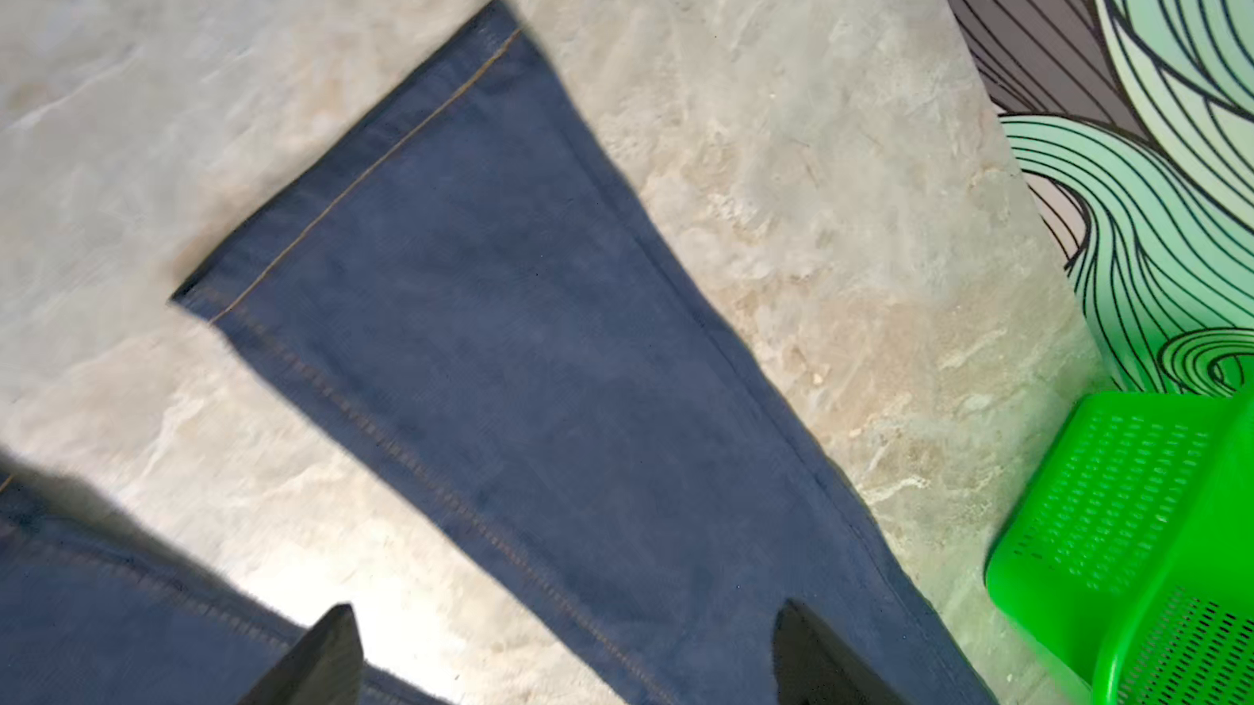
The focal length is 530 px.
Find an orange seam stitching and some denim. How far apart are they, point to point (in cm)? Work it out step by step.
Orange seam stitching: pixel (496, 55), depth ~ 22.0 cm
Denim: pixel (454, 293), depth ~ 23.0 cm
Gap across the image ~ 9.3 cm
Depth gap = 23.0 - 22.0 = 1.0 cm
Distance = sqrt(gap across the image**2 + depth gap**2) = sqrt(9.3**2 + 1.0**2) = 9.4 cm
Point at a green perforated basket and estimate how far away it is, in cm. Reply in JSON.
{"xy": [1158, 557], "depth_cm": 34.7}
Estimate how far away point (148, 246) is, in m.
0.185
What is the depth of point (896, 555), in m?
0.392
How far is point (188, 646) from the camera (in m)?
0.210
